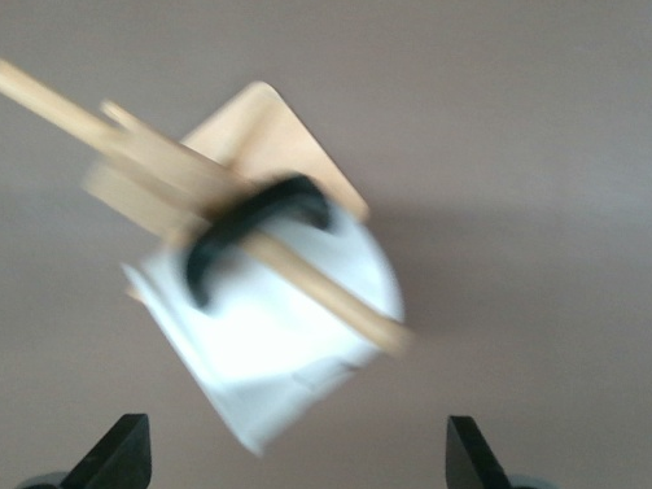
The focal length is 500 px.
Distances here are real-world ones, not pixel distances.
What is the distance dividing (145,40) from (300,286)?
40.1 cm

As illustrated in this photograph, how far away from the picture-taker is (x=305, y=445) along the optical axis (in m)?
0.499

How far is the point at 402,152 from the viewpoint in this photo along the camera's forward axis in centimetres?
48.8

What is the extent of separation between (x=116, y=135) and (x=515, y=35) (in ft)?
1.486

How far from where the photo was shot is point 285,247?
0.561ft

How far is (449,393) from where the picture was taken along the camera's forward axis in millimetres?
504

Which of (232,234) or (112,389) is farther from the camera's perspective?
(112,389)

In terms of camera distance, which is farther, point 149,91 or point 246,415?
point 149,91

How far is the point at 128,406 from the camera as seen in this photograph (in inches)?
19.24

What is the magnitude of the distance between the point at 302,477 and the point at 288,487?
17mm

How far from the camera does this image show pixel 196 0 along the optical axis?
47.2cm

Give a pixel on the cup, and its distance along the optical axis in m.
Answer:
(281, 333), 0.196 m

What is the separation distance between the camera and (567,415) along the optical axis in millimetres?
511

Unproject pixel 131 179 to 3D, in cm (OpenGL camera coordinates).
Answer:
(-5.6, 1.9, -14.4)

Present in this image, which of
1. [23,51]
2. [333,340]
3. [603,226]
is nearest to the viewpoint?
[333,340]

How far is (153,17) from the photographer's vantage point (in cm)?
47.1

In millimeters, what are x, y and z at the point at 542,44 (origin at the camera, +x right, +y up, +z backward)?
(212, 195, -489)

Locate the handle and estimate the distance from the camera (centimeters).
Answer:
(252,223), 16.5 centimeters

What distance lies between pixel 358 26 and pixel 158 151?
388 mm
